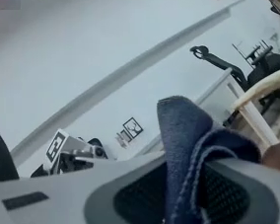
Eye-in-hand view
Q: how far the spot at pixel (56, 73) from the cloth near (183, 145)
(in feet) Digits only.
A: 6.0
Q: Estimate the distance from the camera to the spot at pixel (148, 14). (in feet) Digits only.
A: 5.6
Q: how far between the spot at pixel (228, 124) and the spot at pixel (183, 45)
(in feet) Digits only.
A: 4.1
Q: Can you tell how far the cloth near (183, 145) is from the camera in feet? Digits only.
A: 0.3
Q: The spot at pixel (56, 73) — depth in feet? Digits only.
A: 5.2
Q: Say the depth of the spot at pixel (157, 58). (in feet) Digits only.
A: 5.9
